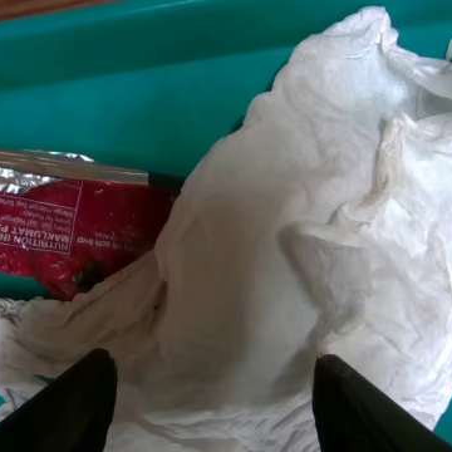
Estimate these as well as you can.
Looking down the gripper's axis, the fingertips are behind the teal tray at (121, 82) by 6.4 centimeters.
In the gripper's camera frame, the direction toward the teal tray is up.
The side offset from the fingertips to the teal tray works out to 2.9 centimeters left.
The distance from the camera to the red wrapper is 10.2 centimeters.
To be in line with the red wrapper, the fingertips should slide 3.8 centimeters left.
